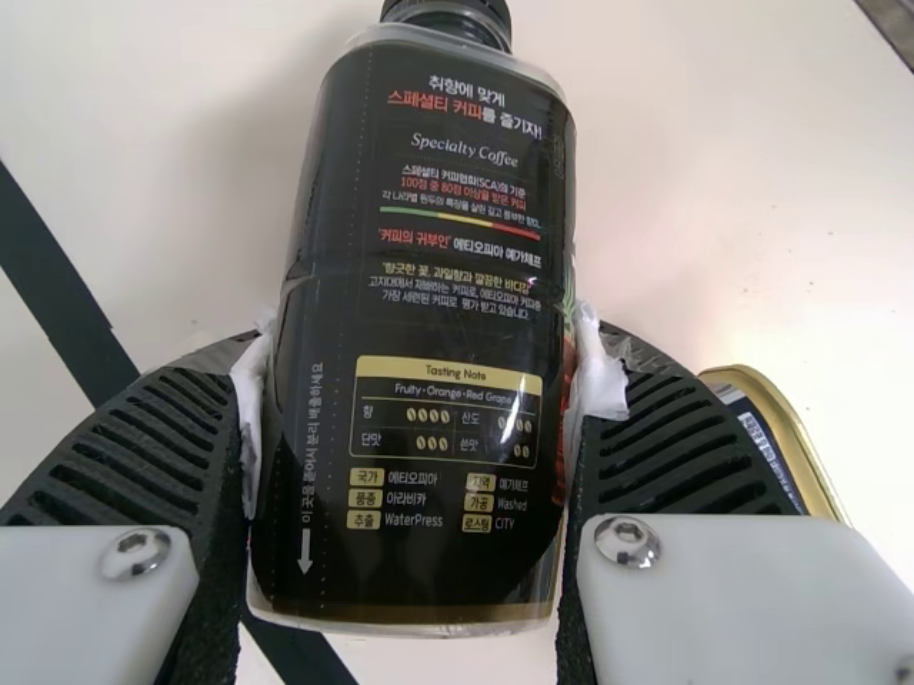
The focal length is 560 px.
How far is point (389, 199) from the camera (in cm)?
9.4
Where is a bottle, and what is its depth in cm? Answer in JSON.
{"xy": [410, 500], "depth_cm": 8.6}
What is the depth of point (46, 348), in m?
0.192
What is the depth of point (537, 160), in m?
0.104
